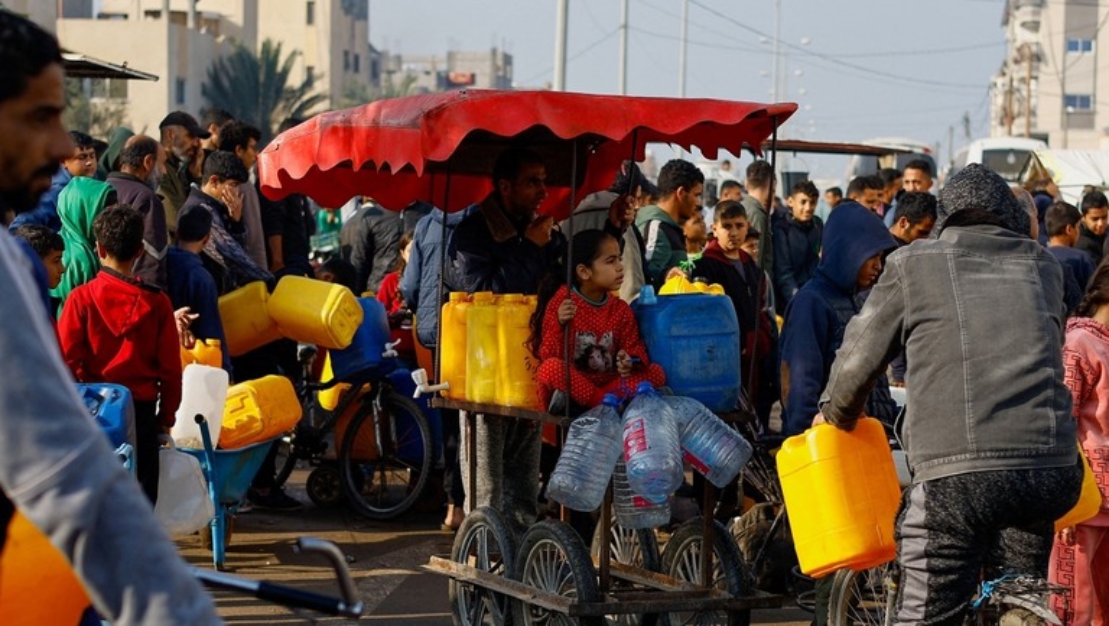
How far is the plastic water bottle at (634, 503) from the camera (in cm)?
693.4
